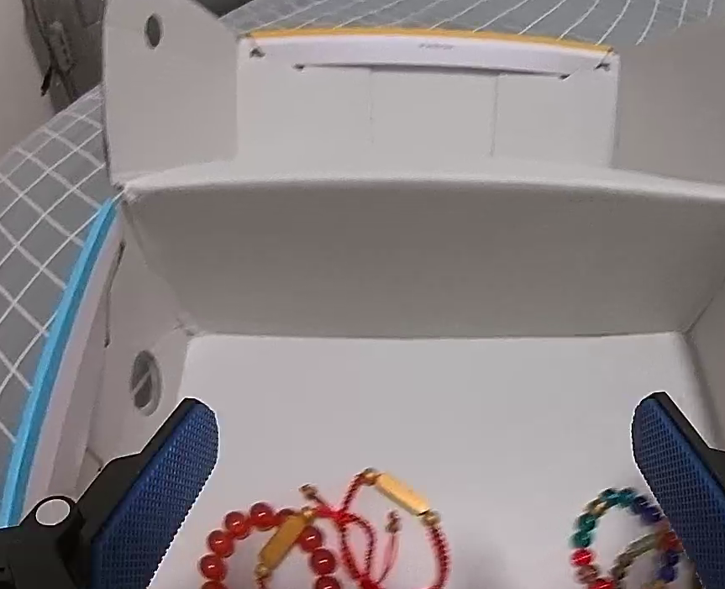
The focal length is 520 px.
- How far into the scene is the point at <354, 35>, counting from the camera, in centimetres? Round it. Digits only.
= 40
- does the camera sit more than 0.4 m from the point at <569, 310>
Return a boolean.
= False
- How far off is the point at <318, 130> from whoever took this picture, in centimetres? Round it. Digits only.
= 43
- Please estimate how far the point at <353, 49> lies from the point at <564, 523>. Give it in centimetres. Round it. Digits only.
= 39
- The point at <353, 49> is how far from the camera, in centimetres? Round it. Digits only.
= 41
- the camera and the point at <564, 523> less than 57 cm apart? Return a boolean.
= True
